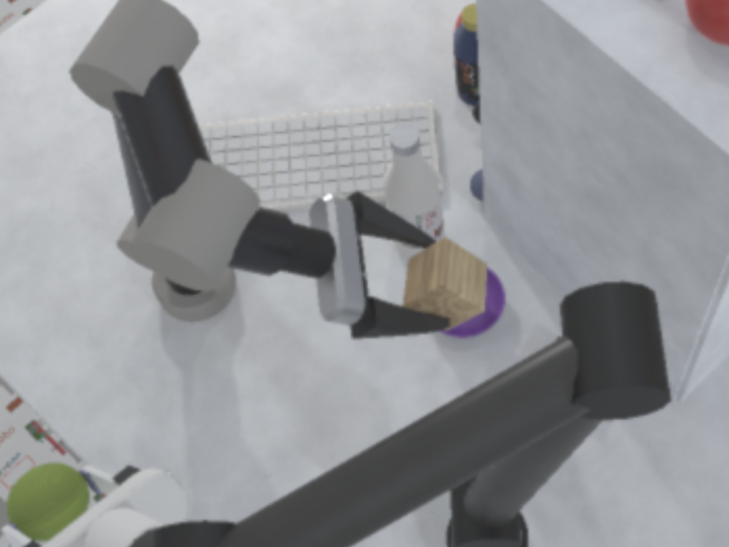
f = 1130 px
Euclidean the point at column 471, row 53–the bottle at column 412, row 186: 22.6 centimetres.
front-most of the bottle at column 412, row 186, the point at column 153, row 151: The point at column 153, row 151.
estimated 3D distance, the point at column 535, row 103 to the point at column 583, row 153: 6.4 centimetres.
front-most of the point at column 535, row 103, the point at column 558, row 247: The point at column 535, row 103.
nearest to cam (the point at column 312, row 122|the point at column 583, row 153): The point at column 583, row 153.
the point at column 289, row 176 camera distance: 136.7 centimetres.
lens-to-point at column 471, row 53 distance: 130.3 centimetres.
